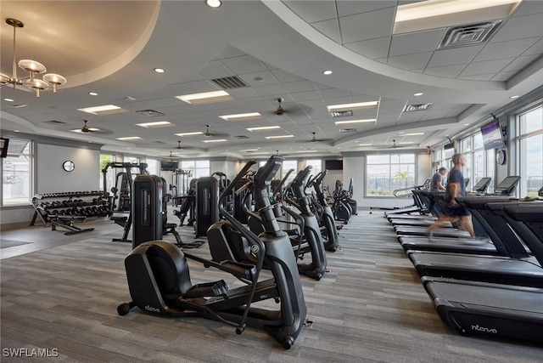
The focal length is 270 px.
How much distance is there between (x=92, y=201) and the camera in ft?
32.6

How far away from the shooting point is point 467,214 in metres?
4.62

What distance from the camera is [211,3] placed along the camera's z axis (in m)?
2.41

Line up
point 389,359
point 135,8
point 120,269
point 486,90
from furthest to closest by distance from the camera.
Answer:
point 486,90
point 120,269
point 135,8
point 389,359

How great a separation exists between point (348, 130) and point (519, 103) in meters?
4.44

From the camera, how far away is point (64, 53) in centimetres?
386

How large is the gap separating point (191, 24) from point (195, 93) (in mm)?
2687

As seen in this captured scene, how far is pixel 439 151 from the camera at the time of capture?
452 inches

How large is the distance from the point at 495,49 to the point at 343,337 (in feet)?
13.3

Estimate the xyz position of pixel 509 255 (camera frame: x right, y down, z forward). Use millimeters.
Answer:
(3107, 964, 3471)

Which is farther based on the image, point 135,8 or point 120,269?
point 120,269

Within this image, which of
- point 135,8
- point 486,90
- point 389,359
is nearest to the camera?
point 389,359

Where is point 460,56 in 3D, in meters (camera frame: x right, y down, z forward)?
(2.66, -1.76, 3.74)

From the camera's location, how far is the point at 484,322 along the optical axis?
2.03 meters

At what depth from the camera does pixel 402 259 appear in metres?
4.26

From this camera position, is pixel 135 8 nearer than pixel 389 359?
No

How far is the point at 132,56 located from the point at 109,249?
355 centimetres

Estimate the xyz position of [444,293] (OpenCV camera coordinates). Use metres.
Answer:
(1.54, 1.00, 2.37)

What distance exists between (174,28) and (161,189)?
2.71 metres

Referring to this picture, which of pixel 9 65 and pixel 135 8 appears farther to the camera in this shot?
pixel 9 65

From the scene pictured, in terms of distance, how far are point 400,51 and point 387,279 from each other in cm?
304

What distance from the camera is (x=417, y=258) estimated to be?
3512 millimetres

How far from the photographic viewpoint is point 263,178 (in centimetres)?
222
